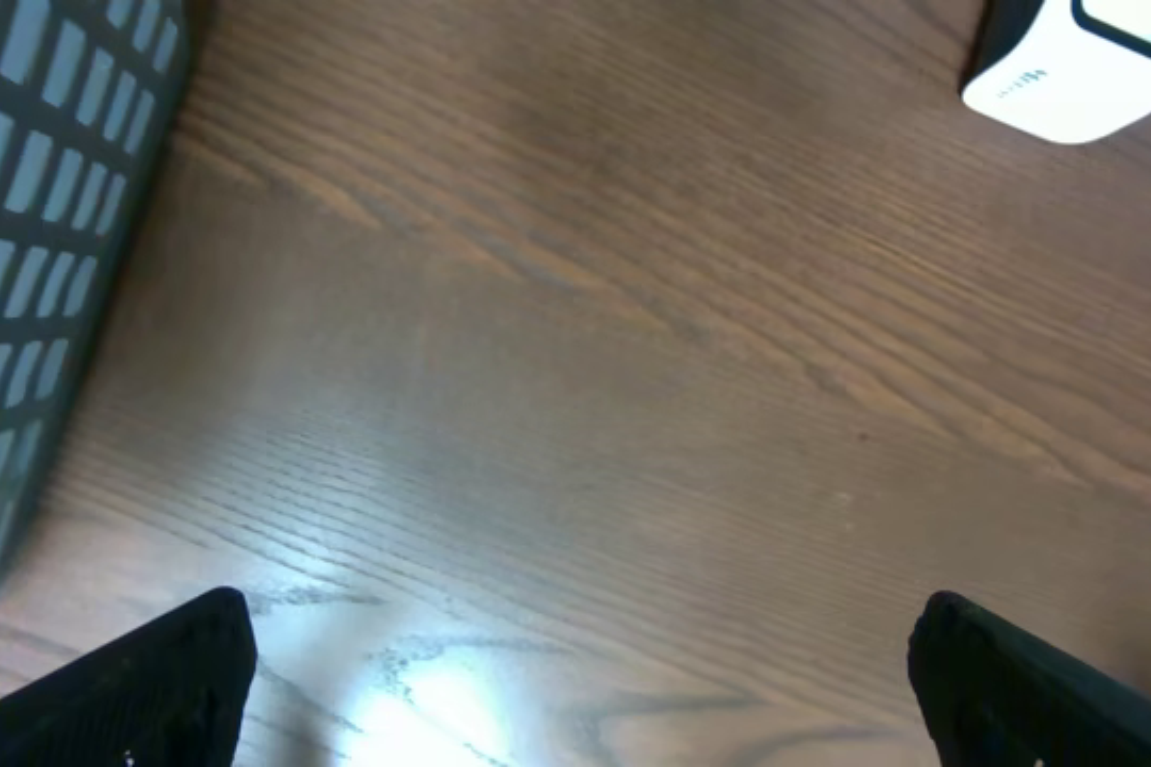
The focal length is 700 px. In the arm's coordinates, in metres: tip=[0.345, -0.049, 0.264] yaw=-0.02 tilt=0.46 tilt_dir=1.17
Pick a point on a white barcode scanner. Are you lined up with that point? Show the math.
White barcode scanner: at (1081, 60)
Where the gripper would land: (480, 431)
Offset right in the picture ≈ 0.297 m
Offset up in the picture ≈ 0.193 m
Picture right, in the arm's axes = (cos(yaw), sin(yaw)) = (cos(-0.02), sin(-0.02)) = (1.000, -0.020)
Picture up, in the arm's axes = (-sin(yaw), cos(yaw)) = (0.020, 1.000)
Move = offset right · picture right + offset up · picture up = 0.297 · (1.000, -0.020) + 0.193 · (0.020, 1.000) = (0.301, 0.187) m
Target = tip + move = (0.345, -0.049) + (0.301, 0.187) = (0.646, 0.138) m
Length of the move = √(0.301² + 0.187²) = 0.354 m
Lined up (within 0.02 m)? 0.354 ≥ 0.02, so no
